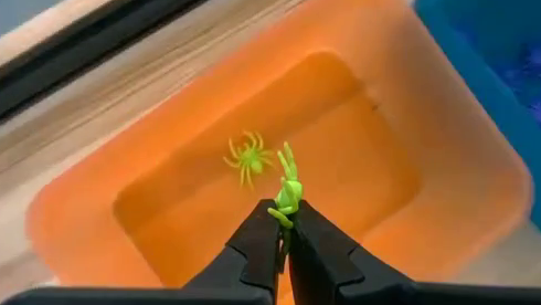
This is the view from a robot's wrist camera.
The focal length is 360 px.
distance the point at (75, 90) to the orange bin at (447, 232) ... 9.3 in
the point at (183, 43) / the point at (103, 30) distance ... 1.8 in
the orange bin at (447, 232) depth (from camera) ... 8.7 in
the point at (135, 197) distance from the point at (113, 92) ... 2.5 in
depth of the point at (113, 92) ... 8.0 in
the point at (183, 43) depth value ... 8.1 in
